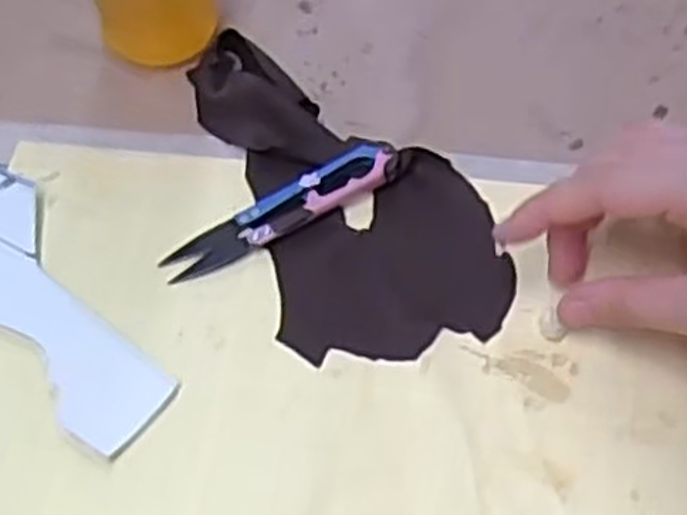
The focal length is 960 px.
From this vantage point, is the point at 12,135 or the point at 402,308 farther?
the point at 12,135

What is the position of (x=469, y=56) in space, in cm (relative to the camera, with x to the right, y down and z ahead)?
(5.6, -8.9, 42.7)

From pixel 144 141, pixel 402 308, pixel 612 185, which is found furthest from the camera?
pixel 144 141

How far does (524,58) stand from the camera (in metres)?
0.424

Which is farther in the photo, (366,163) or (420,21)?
(420,21)

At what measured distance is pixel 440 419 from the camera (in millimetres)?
331

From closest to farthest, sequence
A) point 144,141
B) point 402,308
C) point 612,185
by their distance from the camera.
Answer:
point 612,185
point 402,308
point 144,141

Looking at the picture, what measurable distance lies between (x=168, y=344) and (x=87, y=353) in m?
0.029

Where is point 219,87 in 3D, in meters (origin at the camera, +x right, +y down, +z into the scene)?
(-0.051, -0.071, 0.405)

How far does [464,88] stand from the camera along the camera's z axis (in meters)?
0.415

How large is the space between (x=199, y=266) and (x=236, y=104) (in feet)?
0.241

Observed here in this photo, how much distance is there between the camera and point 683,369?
0.338 m

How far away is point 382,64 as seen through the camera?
42.6cm

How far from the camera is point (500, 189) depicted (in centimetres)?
38.4

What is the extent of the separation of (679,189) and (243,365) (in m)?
0.161

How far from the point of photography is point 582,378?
1.116 ft

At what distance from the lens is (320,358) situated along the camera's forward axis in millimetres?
347

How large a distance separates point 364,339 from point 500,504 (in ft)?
0.251

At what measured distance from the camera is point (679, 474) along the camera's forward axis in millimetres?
317

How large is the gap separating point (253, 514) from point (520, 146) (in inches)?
7.27

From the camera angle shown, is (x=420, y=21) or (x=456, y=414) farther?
(x=420, y=21)

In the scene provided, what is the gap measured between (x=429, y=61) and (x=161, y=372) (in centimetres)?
18.3

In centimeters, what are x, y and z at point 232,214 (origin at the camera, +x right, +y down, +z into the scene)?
(-4.4, -1.7, 38.4)
